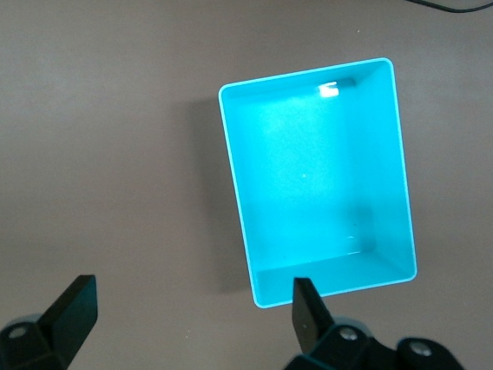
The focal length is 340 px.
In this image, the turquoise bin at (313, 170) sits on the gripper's right.
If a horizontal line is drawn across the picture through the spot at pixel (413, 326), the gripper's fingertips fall above it.
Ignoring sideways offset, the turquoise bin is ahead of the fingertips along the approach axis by 400 millimeters.
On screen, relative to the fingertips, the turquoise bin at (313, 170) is higher.
